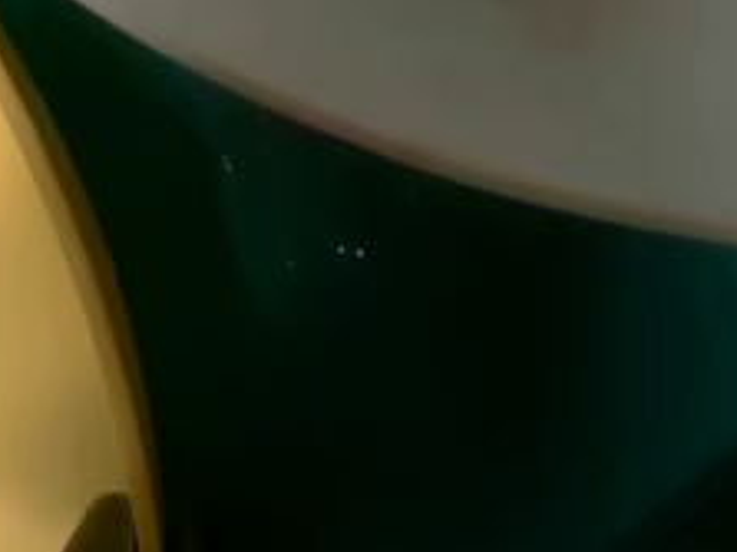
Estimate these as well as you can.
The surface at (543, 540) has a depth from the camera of 10 cm.
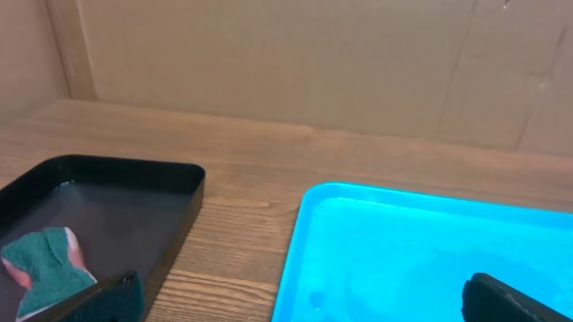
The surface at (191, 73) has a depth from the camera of 63 cm.
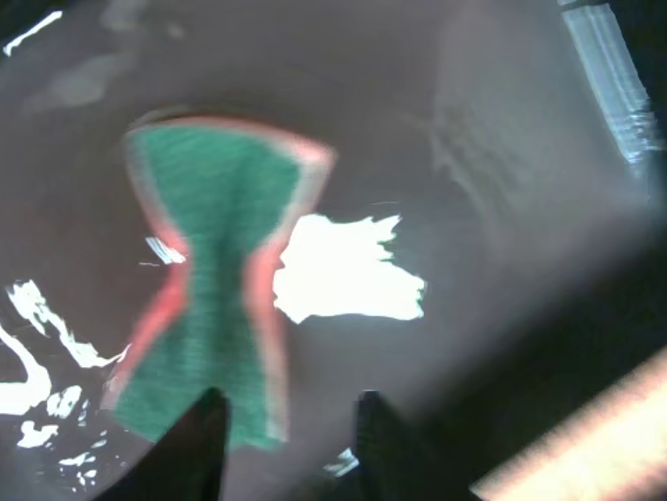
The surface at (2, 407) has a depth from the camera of 13 cm.
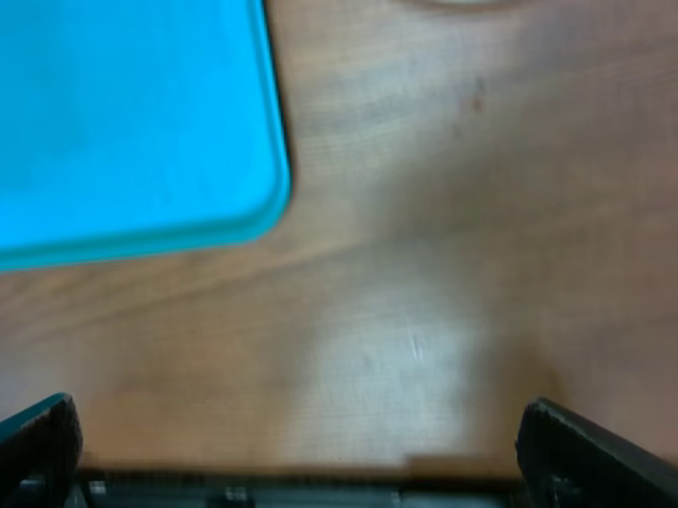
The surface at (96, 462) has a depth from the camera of 44 cm.
